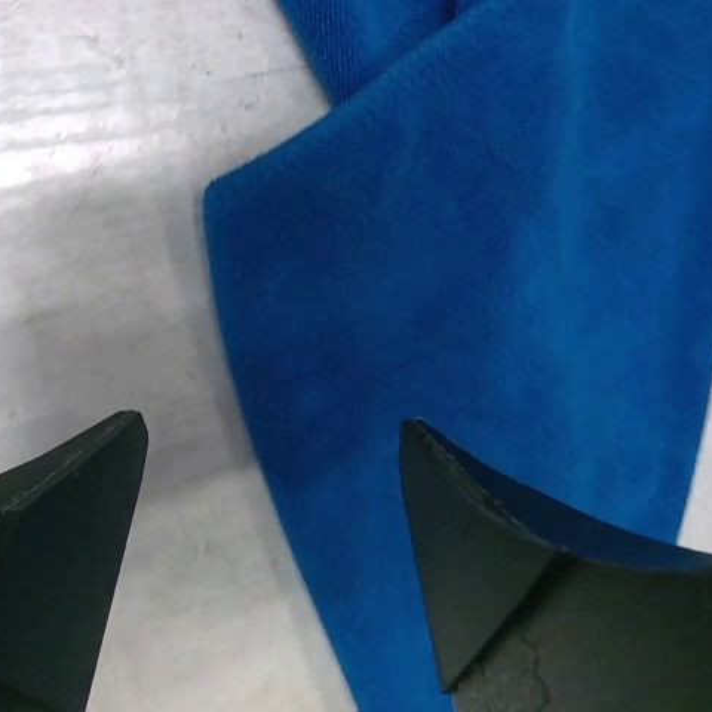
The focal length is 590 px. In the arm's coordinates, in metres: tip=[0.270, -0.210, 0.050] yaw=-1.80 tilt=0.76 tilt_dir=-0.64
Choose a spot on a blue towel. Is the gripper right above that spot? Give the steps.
Blue towel: pixel (488, 252)
Where the gripper would land: (242, 403)
Offset right in the image ~ 0.076 m
Offset up in the image ~ 0.044 m
Image right, in the arm's axes = (cos(yaw), sin(yaw)) = (cos(-1.80), sin(-1.80)) = (-0.227, -0.974)
Image up, in the arm's axes = (-sin(yaw), cos(yaw)) = (0.974, -0.227)
Move = offset right * image right + offset up * image up = 0.076 * (-0.227, -0.974) + 0.044 * (0.974, -0.227) = (0.026, -0.084) m
Goal = tip + move = (0.270, -0.210) + (0.026, -0.084) = (0.296, -0.294) m
Length of the move = sqrt(0.026**2 + (-0.084)**2) = 0.088 m
Lined up (within 0.02 m)? 0.088 >= 0.02, so no
